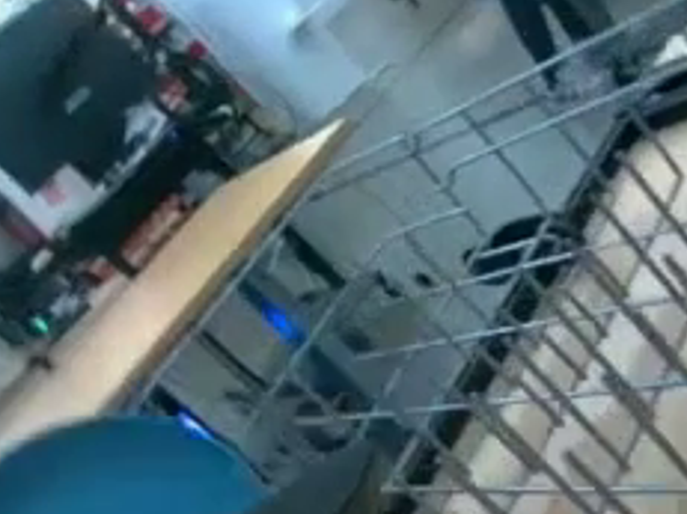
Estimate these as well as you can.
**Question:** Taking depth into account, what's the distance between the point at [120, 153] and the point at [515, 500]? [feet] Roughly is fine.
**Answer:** 9 ft

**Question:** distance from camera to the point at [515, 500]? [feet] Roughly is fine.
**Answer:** 2 ft

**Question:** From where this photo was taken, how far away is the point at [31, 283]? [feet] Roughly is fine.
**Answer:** 10 ft

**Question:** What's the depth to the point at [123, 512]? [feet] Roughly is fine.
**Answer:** 2 ft

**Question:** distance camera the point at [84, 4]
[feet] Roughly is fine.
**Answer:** 10 ft

